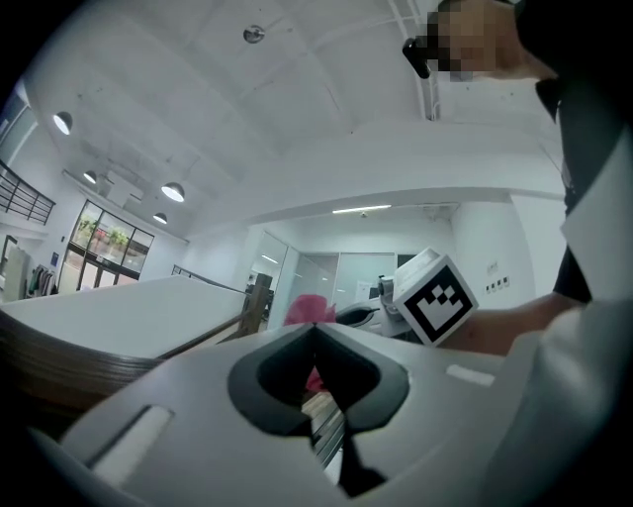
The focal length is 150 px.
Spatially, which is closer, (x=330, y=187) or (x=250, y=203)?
(x=330, y=187)

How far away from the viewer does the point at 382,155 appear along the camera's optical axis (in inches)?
52.24

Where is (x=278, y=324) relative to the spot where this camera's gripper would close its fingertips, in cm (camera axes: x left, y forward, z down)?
(77.8, 302.7, 153.2)

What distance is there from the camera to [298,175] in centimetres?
190.9

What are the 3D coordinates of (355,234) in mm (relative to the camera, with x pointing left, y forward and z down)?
(-958, 3260, -439)

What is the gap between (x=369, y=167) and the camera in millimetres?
1350

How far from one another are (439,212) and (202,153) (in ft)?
16.549

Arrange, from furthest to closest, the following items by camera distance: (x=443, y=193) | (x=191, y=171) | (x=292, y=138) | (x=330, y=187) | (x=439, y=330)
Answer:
(x=191, y=171) → (x=292, y=138) → (x=330, y=187) → (x=443, y=193) → (x=439, y=330)

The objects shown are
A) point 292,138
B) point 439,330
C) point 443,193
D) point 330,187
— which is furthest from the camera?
point 292,138

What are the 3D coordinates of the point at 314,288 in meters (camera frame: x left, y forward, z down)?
(-0.028, 3.307, 0.785)

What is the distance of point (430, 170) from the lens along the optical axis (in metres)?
1.004

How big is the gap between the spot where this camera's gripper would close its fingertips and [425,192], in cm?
141.4

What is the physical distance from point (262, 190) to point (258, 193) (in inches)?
3.62

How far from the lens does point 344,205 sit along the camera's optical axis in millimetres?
1474

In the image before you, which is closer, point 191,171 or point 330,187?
point 330,187

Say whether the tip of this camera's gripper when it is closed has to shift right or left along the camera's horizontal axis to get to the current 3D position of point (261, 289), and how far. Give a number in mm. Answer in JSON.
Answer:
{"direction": "left", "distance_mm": 576}

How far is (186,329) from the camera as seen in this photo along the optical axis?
0.970 m

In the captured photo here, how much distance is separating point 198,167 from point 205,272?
8.081ft

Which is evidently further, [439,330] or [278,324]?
[278,324]

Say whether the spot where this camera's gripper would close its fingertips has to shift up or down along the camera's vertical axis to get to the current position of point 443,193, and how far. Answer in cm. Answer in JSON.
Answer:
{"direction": "up", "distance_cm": 55.0}

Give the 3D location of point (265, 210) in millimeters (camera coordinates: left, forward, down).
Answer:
(654, 1982, -602)

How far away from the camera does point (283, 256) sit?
11.682 feet

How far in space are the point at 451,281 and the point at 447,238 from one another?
328.1 cm

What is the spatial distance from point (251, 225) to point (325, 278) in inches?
74.43

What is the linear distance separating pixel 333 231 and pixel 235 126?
9.620 feet

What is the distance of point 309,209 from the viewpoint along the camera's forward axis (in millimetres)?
1670

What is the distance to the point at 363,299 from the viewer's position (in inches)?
107.35
